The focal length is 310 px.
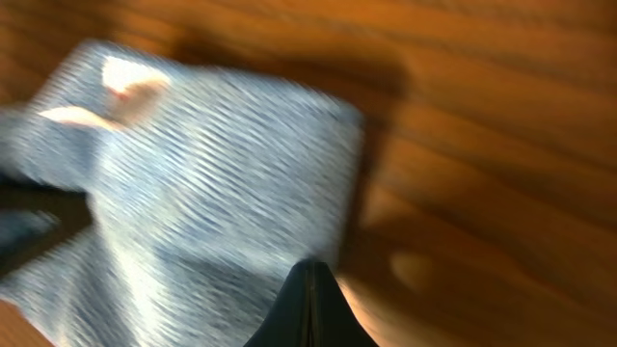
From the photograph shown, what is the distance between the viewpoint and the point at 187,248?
0.117m

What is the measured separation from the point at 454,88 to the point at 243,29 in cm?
8.0

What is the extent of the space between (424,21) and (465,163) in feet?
0.149

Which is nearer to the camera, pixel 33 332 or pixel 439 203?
pixel 439 203

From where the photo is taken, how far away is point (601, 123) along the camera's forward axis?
0.080m

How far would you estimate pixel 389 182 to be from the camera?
0.101 metres

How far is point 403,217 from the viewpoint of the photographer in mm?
99

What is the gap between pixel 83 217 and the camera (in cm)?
13.2

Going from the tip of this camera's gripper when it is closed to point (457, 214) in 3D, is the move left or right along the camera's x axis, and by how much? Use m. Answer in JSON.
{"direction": "right", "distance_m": 0.046}

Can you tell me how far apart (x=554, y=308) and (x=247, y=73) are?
0.125 m

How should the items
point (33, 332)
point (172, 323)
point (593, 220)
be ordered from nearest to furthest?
1. point (593, 220)
2. point (172, 323)
3. point (33, 332)

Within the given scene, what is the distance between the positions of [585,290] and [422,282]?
0.133ft

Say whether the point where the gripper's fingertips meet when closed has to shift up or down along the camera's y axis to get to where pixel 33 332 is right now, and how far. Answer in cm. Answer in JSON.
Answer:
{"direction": "down", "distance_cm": 5.5}

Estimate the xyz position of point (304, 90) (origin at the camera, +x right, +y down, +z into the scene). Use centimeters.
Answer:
(-0.1, -2.9, 10.9)

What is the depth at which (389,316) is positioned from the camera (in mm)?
101

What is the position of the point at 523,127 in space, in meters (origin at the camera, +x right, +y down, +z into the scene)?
(0.061, -0.012, 0.087)

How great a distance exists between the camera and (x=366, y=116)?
0.339 feet

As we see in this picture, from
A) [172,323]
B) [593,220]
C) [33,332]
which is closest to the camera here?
[593,220]

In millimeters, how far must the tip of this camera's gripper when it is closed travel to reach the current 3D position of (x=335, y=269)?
16

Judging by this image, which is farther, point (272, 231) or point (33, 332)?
point (33, 332)

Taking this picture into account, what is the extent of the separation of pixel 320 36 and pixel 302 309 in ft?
0.290

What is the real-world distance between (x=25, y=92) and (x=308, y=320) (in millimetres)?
209

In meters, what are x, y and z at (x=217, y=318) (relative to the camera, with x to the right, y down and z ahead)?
(-0.033, 0.055, 0.116)

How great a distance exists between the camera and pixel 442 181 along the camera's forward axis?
0.311ft

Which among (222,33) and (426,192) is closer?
(426,192)

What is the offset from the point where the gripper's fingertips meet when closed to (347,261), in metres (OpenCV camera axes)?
(0.014, -0.004, 0.011)

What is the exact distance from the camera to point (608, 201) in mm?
80
